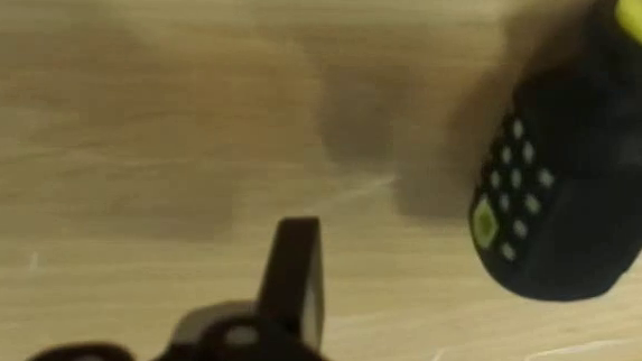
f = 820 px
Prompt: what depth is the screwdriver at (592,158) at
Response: About 0.151 meters.

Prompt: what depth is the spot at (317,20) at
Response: About 0.150 meters.

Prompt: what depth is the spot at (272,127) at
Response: About 0.167 meters.

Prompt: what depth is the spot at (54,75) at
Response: About 0.151 meters.

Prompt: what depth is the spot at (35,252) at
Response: About 0.183 meters.

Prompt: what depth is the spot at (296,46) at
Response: About 0.154 meters.

